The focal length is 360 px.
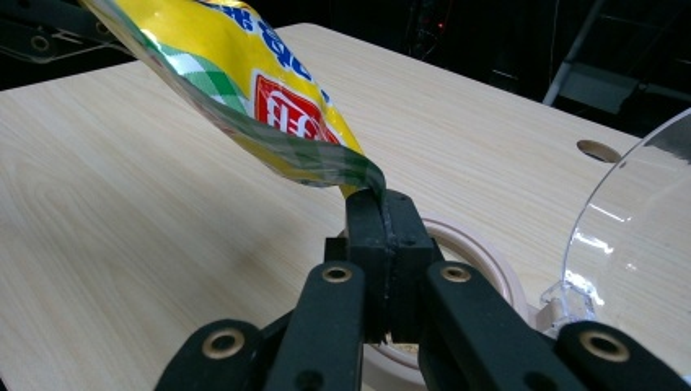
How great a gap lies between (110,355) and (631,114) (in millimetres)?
1300

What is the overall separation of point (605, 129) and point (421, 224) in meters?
0.510

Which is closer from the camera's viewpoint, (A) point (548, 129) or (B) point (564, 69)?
(A) point (548, 129)

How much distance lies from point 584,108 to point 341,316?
1775 millimetres

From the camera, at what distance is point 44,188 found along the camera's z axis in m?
0.284

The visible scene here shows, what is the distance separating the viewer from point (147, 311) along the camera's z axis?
0.213 metres

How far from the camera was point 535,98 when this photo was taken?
1.755 meters

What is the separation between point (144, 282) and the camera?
0.228 m

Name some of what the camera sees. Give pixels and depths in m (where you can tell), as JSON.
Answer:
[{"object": "bag", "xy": [243, 90]}, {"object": "round container", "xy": [481, 251], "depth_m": 0.153}]

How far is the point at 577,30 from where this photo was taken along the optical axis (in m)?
1.369

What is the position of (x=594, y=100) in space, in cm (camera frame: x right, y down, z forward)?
(98.6, -37.7, 139.2)

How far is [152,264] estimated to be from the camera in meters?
0.239

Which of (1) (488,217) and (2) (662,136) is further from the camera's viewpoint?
(1) (488,217)

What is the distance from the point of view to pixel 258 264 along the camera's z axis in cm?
24.7

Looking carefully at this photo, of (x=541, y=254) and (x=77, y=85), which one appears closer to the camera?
(x=541, y=254)

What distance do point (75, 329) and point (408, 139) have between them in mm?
330

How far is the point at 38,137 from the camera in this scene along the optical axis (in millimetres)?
333

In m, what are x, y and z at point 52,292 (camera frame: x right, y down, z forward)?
(-0.180, 0.060, 0.217)
